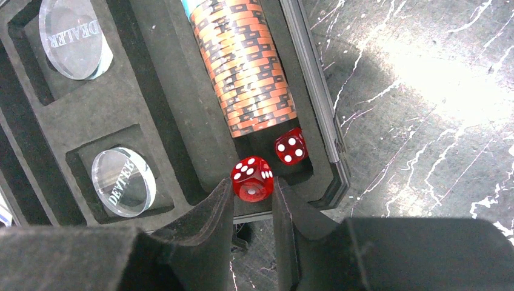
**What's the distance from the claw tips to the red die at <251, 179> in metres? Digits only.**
0.013

